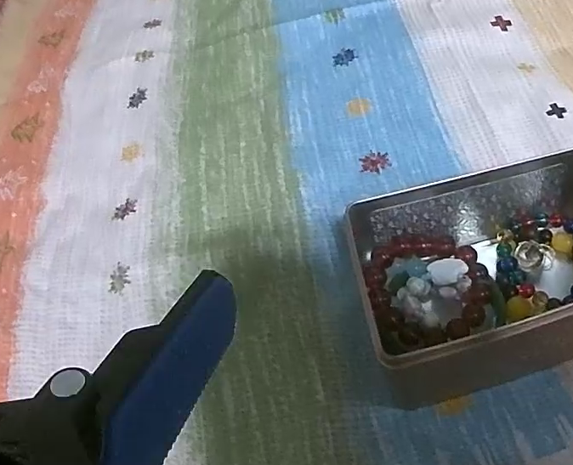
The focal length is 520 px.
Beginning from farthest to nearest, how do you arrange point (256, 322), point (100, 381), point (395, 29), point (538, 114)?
point (395, 29)
point (538, 114)
point (256, 322)
point (100, 381)

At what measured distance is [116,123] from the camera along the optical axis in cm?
43.1

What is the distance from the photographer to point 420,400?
24.7 cm

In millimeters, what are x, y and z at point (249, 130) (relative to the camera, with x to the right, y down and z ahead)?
(-29, -76, 396)

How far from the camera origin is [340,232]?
33.1 cm

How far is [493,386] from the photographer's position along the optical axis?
25.1cm

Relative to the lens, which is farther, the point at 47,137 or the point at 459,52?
the point at 47,137

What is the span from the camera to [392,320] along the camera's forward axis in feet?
0.900

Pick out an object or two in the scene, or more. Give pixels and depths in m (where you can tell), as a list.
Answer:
- striped cloth (301,48): 0.440 m
- dark red bead bracelet (386,261)
- multicoloured bead bracelet (543,261)

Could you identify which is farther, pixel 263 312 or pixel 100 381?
pixel 263 312

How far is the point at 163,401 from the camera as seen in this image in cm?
9.2

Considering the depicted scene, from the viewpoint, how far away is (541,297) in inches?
10.74

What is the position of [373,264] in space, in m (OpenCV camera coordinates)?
(0.048, 0.018, 0.287)

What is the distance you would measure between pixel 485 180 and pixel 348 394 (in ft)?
0.450

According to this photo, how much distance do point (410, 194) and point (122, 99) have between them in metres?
0.296

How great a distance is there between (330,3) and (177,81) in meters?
0.166

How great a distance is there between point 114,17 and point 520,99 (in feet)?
1.435

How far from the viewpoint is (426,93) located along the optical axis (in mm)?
382
